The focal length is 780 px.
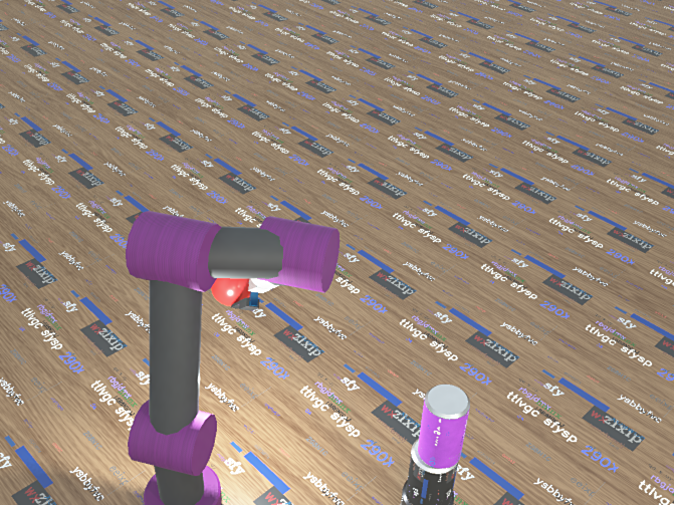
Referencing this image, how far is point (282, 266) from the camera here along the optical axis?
114.6cm

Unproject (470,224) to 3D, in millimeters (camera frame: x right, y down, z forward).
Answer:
(353, -74, 2047)

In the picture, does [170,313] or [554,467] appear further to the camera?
[554,467]

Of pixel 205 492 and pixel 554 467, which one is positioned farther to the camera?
pixel 554 467

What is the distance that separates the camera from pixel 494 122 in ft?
8.200

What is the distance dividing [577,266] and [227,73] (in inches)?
56.64

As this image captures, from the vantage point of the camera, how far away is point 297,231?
3.777 feet

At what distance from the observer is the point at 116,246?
1936 millimetres

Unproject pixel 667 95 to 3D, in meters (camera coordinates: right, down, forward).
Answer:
(1.157, -0.549, 2.692)

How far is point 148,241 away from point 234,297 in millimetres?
333

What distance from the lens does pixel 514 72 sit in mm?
2808

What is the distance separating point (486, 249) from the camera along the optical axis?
1962 mm

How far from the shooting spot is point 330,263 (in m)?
1.180

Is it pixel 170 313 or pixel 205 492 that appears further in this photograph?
pixel 205 492

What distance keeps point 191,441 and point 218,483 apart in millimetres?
192

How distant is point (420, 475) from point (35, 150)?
1627 millimetres

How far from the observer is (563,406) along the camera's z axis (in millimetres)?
1554
